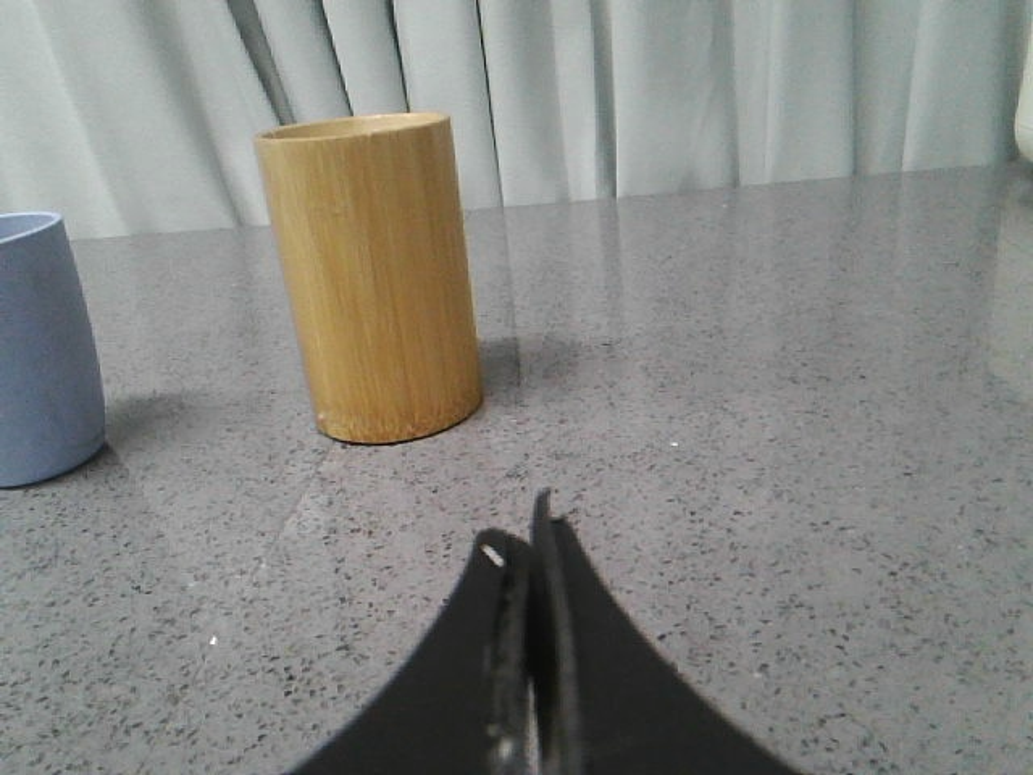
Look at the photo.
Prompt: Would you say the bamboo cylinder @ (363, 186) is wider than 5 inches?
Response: No.

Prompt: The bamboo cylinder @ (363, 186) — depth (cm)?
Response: The depth of the bamboo cylinder @ (363, 186) is 30.5 centimeters.

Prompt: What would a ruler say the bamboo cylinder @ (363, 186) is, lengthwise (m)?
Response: The span of the bamboo cylinder @ (363, 186) along its longest direction is 0.150 meters.

